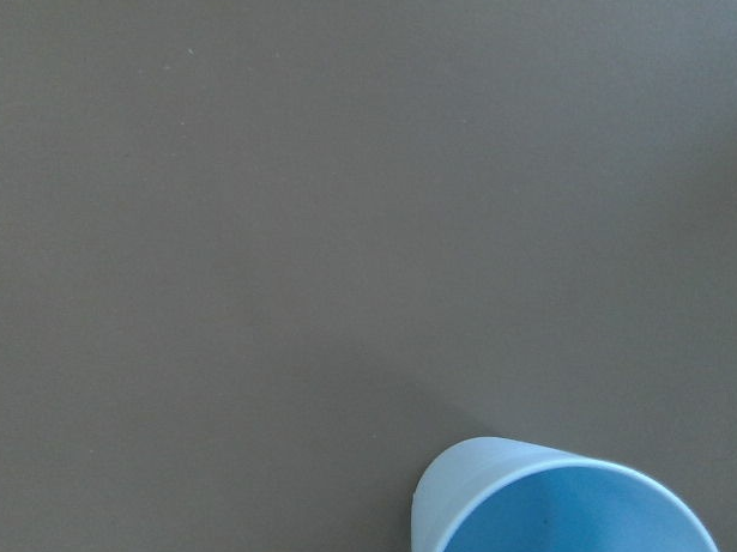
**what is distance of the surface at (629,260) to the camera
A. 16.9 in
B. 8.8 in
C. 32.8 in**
B

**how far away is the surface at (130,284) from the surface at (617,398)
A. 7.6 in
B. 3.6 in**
A

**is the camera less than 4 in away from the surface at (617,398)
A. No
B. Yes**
A

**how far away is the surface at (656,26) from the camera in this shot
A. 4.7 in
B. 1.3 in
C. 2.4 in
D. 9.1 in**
D

